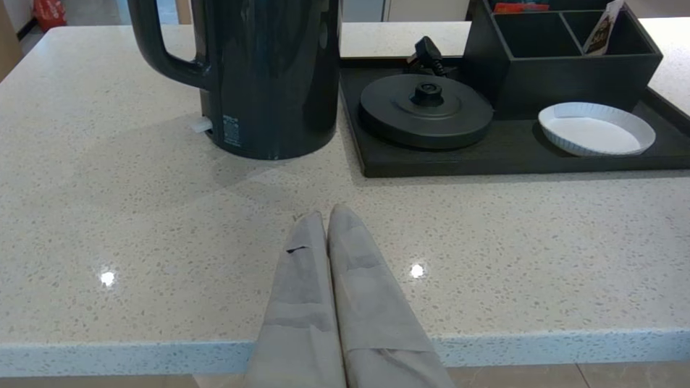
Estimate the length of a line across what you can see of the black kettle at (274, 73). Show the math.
Physical size ≈ 16.5 cm
Opposite edges: (160, 73), (338, 73)
Apparent size = 338 − 160 = 178 px
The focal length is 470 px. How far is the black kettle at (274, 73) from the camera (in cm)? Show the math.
Distance from the camera = focal length × physical size ÷ apparent size = 470 × 16.5 ÷ 178 = 43.6 cm
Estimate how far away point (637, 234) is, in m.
0.387
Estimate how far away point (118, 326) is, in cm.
32.2
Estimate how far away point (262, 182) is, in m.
0.437
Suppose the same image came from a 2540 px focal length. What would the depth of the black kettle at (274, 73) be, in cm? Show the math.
Distance from the camera = focal length × physical size ÷ apparent size = 2540 × 16.5 ÷ 178 = 235.4 cm
